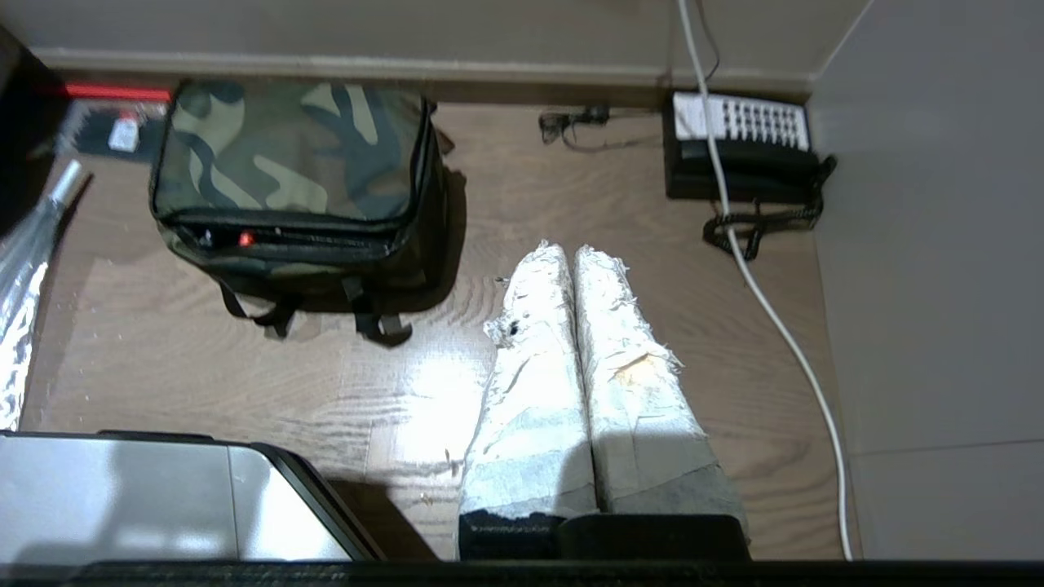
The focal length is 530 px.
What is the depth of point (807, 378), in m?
0.689
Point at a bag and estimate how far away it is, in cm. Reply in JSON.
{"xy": [298, 186], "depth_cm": 59.4}
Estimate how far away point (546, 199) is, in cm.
78.7
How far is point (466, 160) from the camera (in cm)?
81.0
